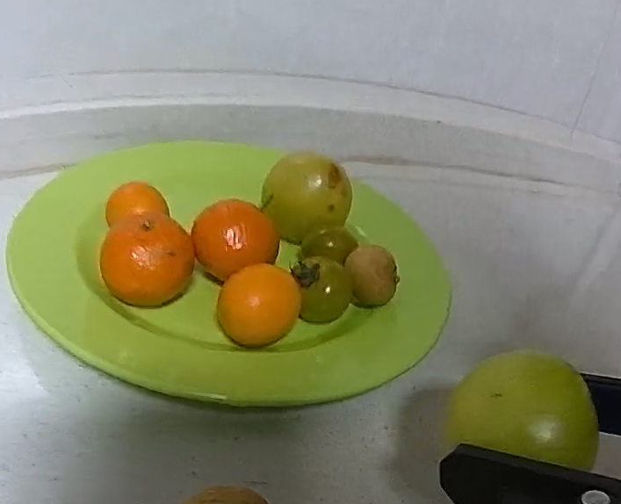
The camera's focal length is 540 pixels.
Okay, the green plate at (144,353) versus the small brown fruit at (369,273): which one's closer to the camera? The green plate
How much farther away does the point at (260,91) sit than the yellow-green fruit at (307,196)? Around 4.1 inches
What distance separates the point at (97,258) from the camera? Around 9.7 inches
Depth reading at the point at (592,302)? Around 13.7 inches
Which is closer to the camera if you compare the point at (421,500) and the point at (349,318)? The point at (421,500)
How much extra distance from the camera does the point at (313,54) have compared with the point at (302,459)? Around 7.7 inches
